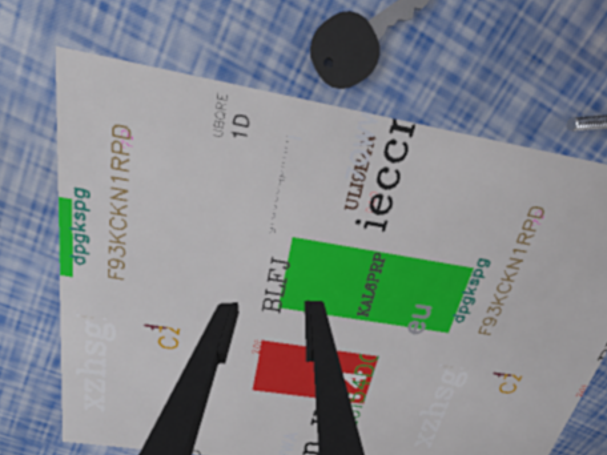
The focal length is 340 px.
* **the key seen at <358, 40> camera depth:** 0.14 metres
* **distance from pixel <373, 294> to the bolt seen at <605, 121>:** 0.13 metres
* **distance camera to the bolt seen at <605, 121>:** 0.15 metres
